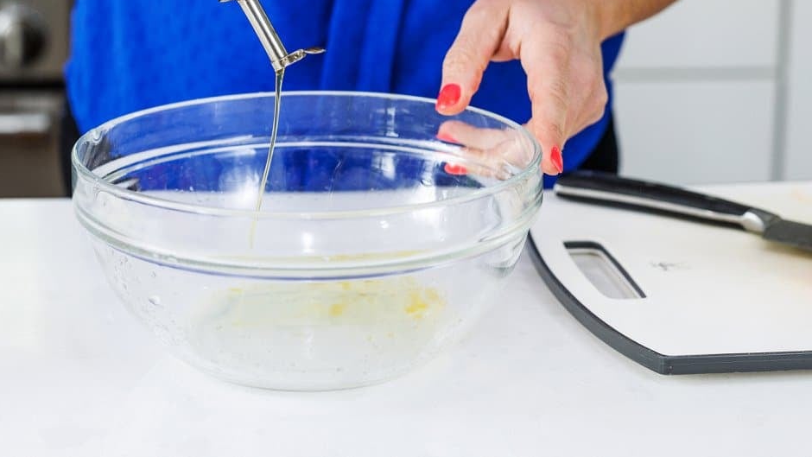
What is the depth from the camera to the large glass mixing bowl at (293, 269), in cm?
60.6
